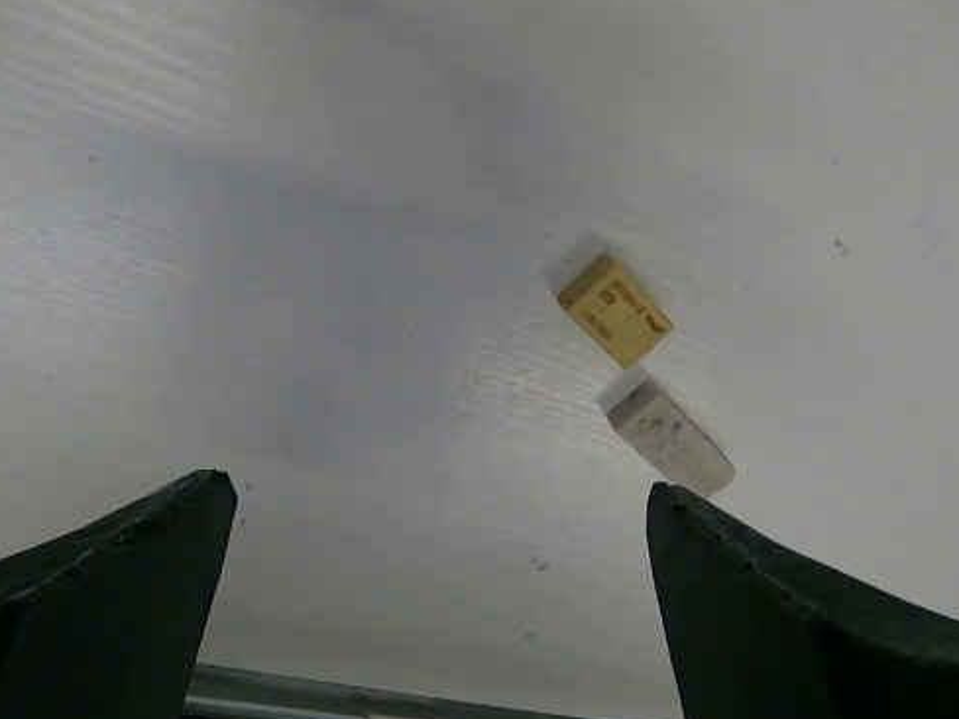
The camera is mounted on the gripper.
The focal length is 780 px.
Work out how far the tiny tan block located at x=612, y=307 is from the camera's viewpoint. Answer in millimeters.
242 millimeters
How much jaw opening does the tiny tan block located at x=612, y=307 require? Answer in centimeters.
2.2 centimeters
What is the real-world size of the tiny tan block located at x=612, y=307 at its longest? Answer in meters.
0.034 meters
